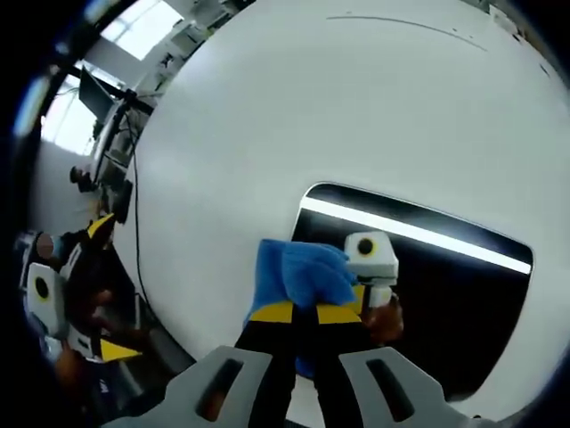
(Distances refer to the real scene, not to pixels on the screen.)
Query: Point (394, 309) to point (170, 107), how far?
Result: about 509 mm
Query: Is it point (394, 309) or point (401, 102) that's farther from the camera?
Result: point (401, 102)
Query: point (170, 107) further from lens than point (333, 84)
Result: yes
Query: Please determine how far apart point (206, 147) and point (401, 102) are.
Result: about 227 mm
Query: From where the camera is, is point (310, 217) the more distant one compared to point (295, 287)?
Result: yes
